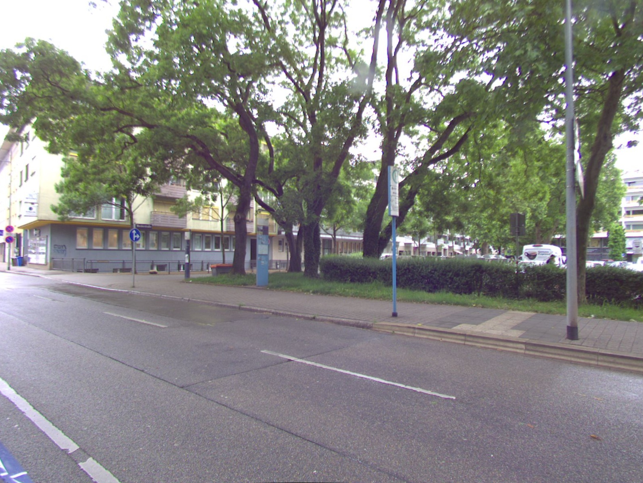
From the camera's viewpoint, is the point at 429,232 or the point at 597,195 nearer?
the point at 429,232

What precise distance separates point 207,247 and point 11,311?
38827 millimetres

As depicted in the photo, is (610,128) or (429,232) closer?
(610,128)

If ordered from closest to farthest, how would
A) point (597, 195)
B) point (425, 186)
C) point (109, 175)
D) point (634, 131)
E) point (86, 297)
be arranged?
point (86, 297)
point (634, 131)
point (425, 186)
point (109, 175)
point (597, 195)

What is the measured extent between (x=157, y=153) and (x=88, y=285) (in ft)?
23.7

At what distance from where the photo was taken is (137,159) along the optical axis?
23.6m

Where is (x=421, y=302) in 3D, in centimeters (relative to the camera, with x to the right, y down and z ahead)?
(287, 169, 1169)

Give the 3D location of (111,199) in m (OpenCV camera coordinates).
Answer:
(-15.69, -3.06, 29.24)

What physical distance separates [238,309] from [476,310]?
642cm

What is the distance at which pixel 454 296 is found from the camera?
463 inches

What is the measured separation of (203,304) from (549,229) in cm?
6014

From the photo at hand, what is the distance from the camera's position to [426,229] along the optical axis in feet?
76.2

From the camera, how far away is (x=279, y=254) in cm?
5246

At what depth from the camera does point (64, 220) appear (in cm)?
2698

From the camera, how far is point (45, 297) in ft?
44.9

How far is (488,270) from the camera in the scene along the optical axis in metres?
13.5

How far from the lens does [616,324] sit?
8.18m

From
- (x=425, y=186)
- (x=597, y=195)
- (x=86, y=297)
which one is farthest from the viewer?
(x=597, y=195)

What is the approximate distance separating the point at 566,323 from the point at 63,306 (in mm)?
12557

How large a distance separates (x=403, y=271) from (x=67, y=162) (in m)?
23.5

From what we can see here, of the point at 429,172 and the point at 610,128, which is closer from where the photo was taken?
the point at 610,128

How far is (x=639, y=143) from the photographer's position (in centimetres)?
1641

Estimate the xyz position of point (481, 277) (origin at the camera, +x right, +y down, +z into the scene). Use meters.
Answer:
(5.35, 1.16, 13.68)
